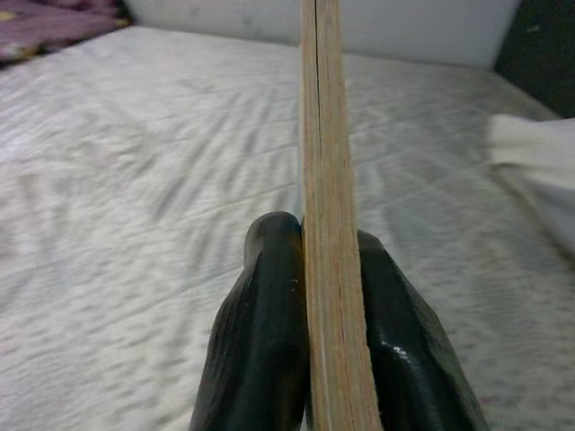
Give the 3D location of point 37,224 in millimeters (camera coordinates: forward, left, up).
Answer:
(402, 277, -13)

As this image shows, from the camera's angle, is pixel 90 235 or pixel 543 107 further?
pixel 543 107

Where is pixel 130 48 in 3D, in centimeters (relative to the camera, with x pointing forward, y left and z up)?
(102.0, 44.2, 45.7)

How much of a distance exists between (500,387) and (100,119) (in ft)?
2.219

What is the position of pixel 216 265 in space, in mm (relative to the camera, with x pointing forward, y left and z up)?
(377, 75, -55)

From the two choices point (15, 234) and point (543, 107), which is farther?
point (543, 107)

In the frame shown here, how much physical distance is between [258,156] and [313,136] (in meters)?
0.509

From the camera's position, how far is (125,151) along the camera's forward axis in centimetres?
55.0

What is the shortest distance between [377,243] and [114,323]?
29.6cm

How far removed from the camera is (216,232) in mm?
420

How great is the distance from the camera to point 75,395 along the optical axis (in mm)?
260

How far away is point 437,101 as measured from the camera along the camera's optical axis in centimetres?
91.4

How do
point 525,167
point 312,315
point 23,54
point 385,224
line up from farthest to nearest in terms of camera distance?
point 23,54, point 525,167, point 385,224, point 312,315

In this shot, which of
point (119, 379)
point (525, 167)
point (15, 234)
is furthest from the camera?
point (525, 167)

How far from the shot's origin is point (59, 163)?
50.6 centimetres

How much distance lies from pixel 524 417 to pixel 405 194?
1.032 feet

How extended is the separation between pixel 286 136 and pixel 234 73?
0.372m

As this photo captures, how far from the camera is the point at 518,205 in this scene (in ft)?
1.802

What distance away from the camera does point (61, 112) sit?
64.1cm

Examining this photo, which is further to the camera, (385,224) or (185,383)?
(385,224)

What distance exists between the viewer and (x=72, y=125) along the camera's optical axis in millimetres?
605

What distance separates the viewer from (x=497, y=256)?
0.442m
